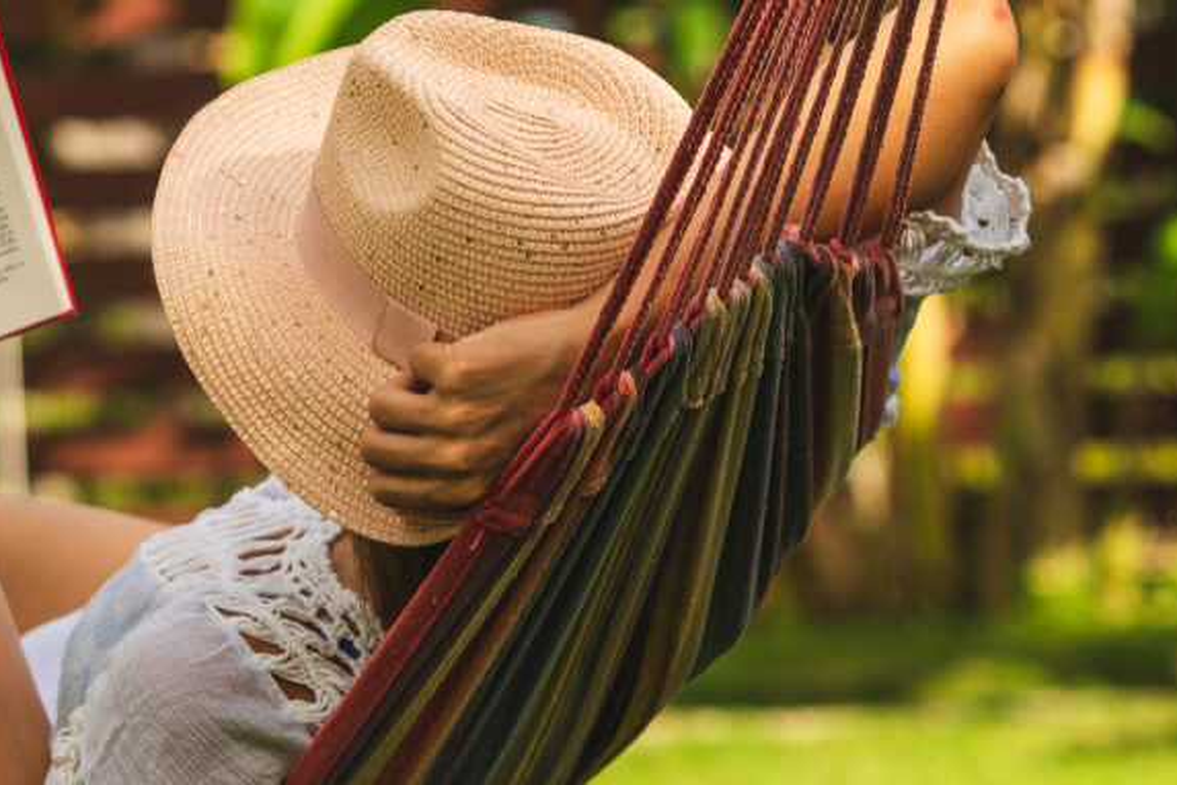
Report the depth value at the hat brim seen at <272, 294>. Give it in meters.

Approximately 1.573 meters.

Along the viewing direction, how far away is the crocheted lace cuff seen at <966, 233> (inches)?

Approximately 62.8 inches.

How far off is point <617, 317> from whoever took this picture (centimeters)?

Approximately 148.1 centimeters.

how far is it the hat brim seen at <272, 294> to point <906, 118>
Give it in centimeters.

Approximately 32.4 centimeters.

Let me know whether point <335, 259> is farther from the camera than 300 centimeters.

No.

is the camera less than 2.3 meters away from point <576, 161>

Yes.

